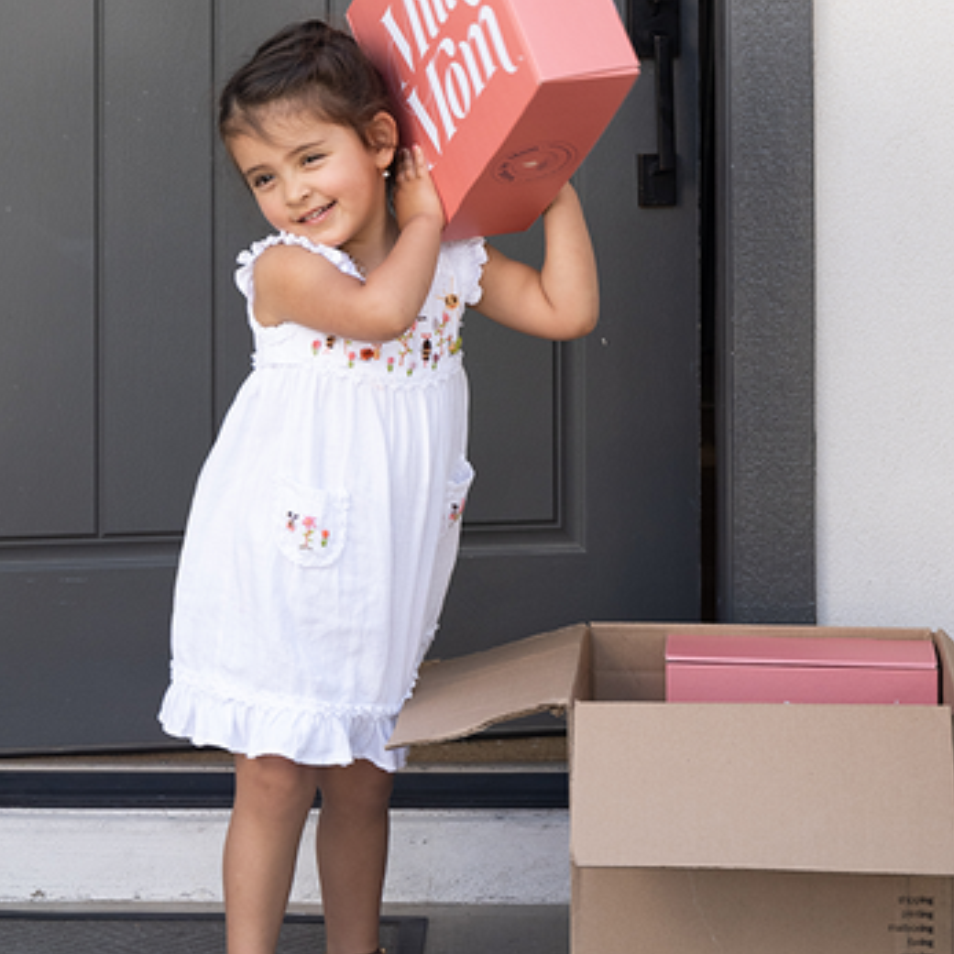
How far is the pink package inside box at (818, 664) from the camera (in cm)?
181.6
